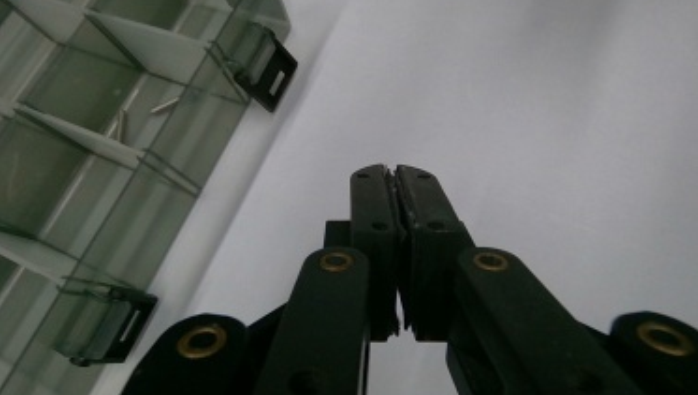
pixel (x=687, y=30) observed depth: 7 inches
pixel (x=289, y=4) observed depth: 8 inches
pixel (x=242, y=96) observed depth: 7 inches
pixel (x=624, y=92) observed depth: 7 inches
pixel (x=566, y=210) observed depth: 6 inches
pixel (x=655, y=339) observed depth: 2 inches
